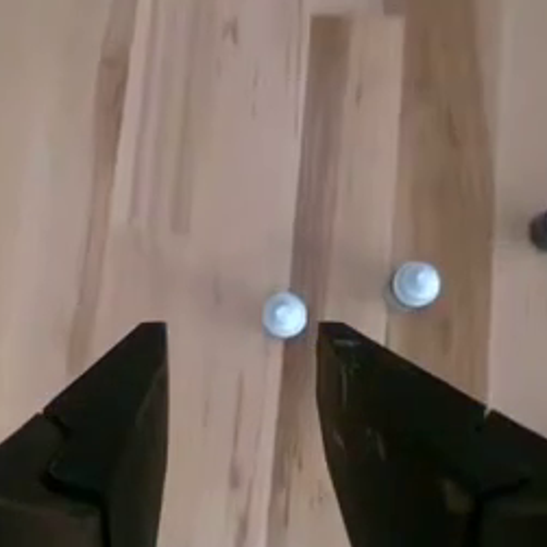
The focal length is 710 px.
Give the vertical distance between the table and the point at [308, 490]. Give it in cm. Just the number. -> 0
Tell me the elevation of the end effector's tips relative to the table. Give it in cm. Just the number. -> 21
